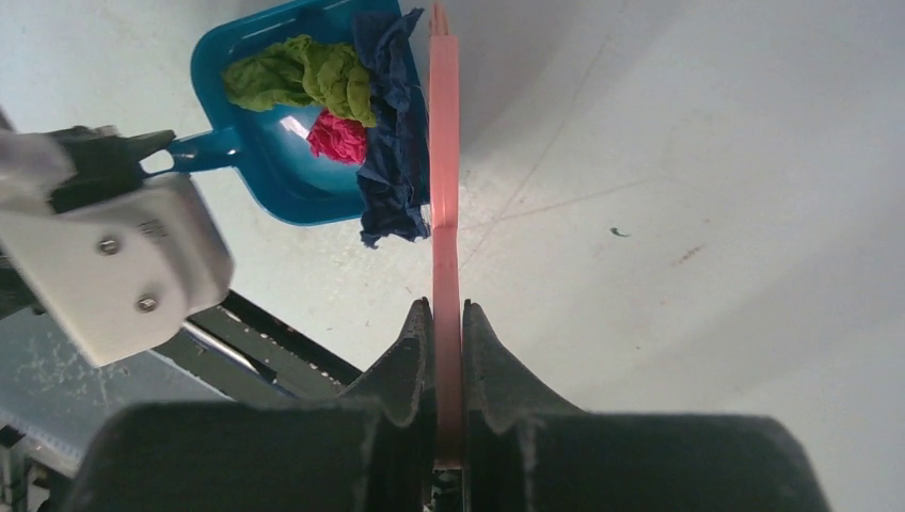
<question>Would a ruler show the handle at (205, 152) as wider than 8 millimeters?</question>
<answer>Yep.</answer>
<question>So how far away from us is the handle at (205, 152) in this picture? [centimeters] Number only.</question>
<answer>25.4</answer>
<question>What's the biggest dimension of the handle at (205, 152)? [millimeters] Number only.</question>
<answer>36</answer>
